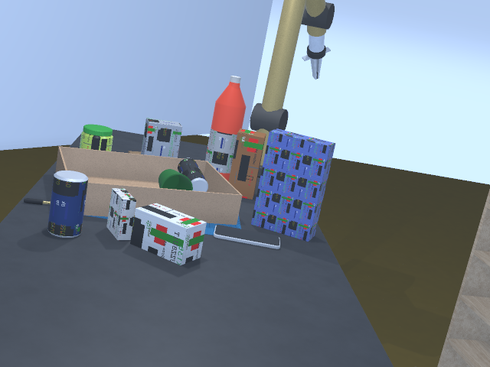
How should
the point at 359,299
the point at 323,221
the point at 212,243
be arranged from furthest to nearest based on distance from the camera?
the point at 323,221 → the point at 359,299 → the point at 212,243

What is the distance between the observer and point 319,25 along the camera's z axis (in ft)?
7.22

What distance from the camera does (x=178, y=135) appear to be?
1786 mm

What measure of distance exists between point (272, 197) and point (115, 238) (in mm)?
403

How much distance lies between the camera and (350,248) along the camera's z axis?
375.1 cm

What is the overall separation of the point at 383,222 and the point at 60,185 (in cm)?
343.6

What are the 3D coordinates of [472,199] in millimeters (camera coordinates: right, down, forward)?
(1971, 142, 5635)

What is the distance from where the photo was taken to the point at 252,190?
70.23 inches

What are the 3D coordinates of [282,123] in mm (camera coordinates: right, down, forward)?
(119, -189, 2043)

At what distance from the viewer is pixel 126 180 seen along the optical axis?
5.679ft

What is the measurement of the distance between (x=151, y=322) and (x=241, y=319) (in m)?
0.16

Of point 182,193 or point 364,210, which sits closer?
point 182,193

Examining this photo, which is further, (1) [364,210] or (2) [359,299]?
(1) [364,210]

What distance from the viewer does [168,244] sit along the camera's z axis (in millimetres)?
1267

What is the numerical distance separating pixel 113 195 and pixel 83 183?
0.10m

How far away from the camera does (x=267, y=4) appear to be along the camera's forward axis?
6.46 meters

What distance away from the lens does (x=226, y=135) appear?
1.83 metres
